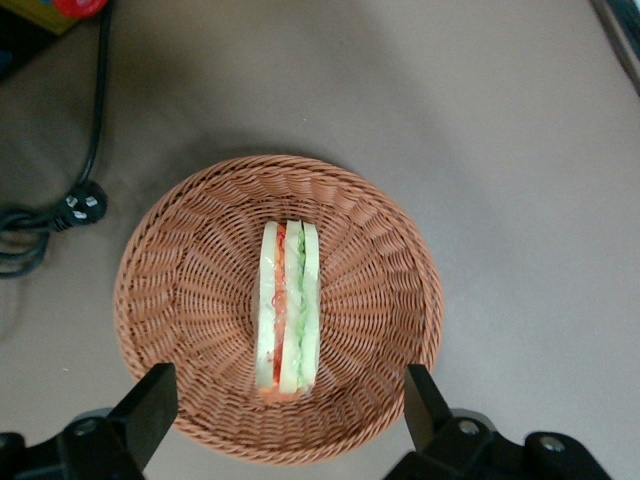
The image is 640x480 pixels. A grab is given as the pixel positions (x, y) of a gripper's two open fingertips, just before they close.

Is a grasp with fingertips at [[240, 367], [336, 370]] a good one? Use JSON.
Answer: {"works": true}

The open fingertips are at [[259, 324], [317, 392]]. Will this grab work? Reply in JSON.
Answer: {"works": false, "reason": "slips"}

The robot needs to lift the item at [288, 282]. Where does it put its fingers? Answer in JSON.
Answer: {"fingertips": [[248, 366], [329, 340]]}

